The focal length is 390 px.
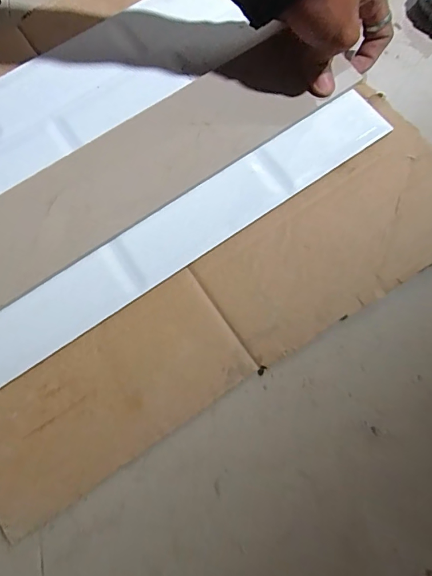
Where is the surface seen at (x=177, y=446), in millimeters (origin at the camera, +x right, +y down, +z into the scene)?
(-30, 111, 291)

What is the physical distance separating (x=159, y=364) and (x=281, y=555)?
0.144m

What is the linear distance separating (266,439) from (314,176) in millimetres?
210

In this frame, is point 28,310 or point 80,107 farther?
point 80,107

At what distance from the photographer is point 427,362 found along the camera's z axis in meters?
0.317

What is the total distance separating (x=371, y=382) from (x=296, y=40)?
10.78 inches

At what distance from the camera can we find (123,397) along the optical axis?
289 mm

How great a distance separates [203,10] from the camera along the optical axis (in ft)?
1.230

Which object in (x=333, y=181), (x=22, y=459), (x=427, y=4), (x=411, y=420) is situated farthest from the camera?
(x=427, y=4)

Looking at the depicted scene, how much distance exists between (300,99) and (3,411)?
1.162 ft

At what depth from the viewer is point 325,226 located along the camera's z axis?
333 mm

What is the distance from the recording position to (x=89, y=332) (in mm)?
296

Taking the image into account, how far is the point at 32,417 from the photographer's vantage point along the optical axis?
0.283 metres

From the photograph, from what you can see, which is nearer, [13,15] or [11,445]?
[11,445]

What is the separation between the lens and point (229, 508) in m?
0.288

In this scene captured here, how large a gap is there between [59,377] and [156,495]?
4.19 inches

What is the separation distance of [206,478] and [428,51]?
43.5 cm

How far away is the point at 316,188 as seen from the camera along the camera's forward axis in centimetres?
33.8

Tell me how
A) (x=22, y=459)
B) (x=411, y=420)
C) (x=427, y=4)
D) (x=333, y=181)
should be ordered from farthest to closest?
(x=427, y=4), (x=333, y=181), (x=411, y=420), (x=22, y=459)

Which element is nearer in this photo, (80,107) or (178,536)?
(178,536)

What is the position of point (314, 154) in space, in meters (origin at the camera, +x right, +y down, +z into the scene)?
(0.082, -0.117, 0.341)

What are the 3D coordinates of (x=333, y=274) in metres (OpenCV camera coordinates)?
(0.089, -0.013, 0.321)

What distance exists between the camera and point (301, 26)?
301 mm
